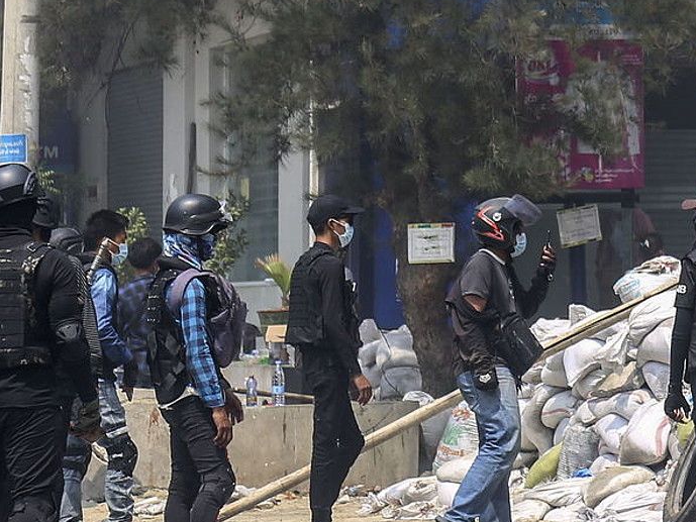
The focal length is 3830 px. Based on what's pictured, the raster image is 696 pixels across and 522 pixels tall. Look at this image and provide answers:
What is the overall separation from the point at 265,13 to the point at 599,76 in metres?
2.87

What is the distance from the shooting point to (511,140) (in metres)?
30.8

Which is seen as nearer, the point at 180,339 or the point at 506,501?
the point at 180,339

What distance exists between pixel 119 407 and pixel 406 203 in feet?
42.0

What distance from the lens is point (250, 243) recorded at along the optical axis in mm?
44064

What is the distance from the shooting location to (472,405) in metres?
20.4

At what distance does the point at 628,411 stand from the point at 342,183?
986 cm

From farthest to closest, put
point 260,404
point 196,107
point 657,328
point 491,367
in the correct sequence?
1. point 196,107
2. point 260,404
3. point 657,328
4. point 491,367

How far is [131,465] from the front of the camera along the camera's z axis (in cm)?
2046

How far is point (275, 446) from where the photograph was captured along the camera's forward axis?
28070 mm

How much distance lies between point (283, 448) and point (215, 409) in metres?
10.9

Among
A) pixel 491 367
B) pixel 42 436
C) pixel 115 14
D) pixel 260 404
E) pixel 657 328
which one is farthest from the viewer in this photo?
pixel 115 14

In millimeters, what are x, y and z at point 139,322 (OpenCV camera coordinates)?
(-1094, 324, 20222)

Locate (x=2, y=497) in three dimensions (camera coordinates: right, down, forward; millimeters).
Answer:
(-1344, 920, 14988)

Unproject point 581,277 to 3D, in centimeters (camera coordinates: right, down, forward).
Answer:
(245, 17, 4022)

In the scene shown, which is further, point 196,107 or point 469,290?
point 196,107

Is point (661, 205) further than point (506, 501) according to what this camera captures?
Yes

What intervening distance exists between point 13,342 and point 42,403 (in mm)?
280

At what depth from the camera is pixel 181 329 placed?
1716 centimetres

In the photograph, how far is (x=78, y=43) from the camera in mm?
37074

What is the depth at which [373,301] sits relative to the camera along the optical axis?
40.2 meters

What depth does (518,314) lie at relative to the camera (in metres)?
20.6

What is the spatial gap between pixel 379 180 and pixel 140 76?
14.4 metres
